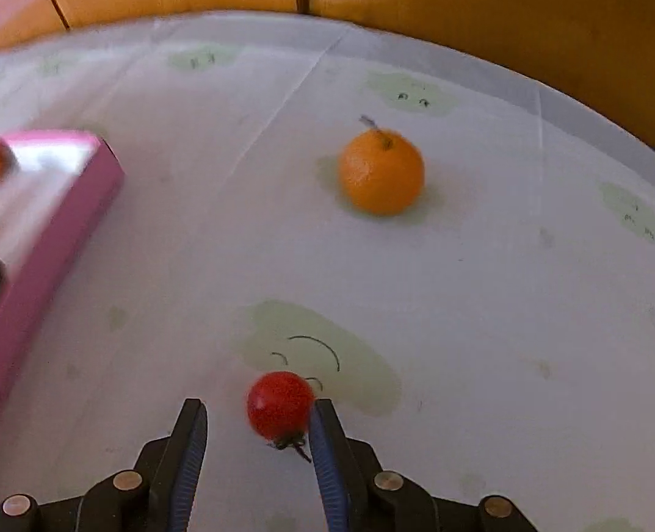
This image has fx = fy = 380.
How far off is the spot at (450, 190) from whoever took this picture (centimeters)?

19.1 cm.

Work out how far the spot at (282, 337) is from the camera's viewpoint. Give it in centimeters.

15.1 cm.

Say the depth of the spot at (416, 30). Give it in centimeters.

29.2 cm.

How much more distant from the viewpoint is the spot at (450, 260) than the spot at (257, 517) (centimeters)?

5.6 cm.

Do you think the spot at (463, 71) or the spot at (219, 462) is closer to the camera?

The spot at (219, 462).

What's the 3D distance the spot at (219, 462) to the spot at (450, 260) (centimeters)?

13.3 cm.

